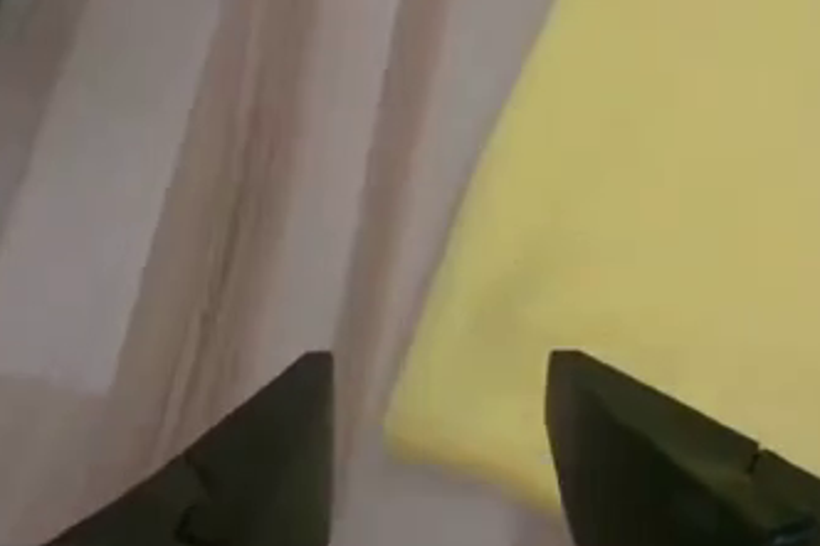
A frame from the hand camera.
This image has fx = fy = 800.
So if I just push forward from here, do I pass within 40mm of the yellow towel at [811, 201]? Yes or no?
no

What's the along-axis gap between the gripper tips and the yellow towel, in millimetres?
around 81mm

